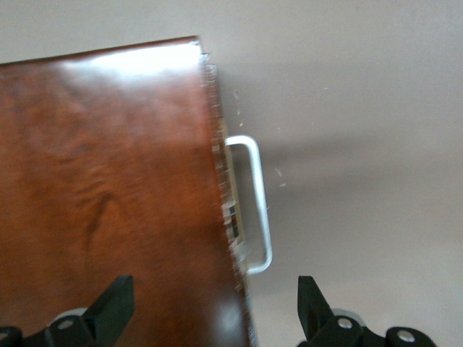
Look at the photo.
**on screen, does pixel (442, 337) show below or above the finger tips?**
Below

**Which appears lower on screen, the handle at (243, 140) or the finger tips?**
The finger tips

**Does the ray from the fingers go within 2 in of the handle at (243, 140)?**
No

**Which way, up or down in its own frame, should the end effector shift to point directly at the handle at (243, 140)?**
Up

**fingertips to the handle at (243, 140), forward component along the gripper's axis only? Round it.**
Around 14 cm

